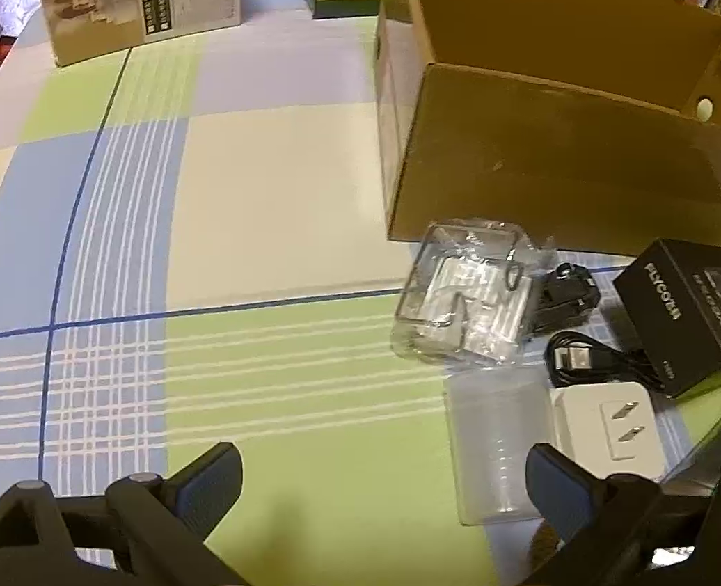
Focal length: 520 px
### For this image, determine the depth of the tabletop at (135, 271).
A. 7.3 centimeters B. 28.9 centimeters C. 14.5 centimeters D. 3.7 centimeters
B. 28.9 centimeters

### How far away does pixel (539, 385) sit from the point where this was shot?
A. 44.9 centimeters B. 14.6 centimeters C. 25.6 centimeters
C. 25.6 centimeters

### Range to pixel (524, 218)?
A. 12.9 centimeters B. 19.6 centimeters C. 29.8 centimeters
C. 29.8 centimeters

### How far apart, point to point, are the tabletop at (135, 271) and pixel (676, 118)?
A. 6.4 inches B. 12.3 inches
B. 12.3 inches

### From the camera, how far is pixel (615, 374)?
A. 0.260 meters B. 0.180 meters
A. 0.260 meters

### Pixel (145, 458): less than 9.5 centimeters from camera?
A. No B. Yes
A. No

